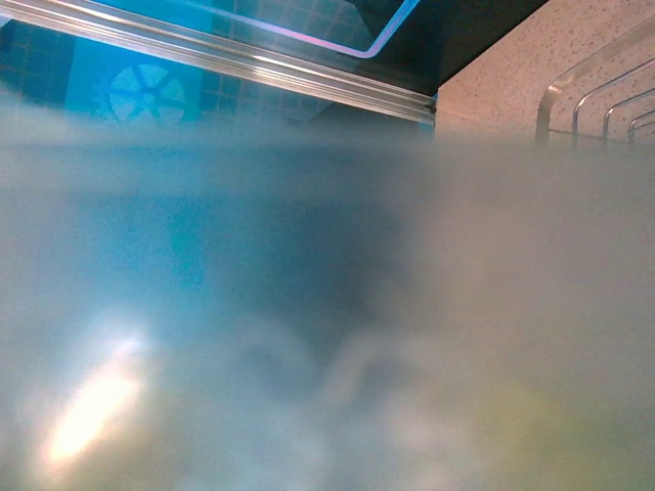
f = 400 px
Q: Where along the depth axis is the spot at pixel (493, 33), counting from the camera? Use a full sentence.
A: The estimated depth of the spot at pixel (493, 33) from the camera is 56.9 centimetres.
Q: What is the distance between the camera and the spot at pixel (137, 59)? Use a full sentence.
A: The z-distance from the camera to the spot at pixel (137, 59) is 64.0 centimetres.
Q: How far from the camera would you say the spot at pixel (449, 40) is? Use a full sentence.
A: The spot at pixel (449, 40) sits 60.0 centimetres from the camera.
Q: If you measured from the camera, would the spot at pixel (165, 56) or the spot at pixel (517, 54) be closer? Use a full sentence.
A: Of the spot at pixel (165, 56) and the spot at pixel (517, 54), the shallower in depth is the spot at pixel (517, 54).
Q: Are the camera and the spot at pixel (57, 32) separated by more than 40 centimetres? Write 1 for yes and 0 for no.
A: 1
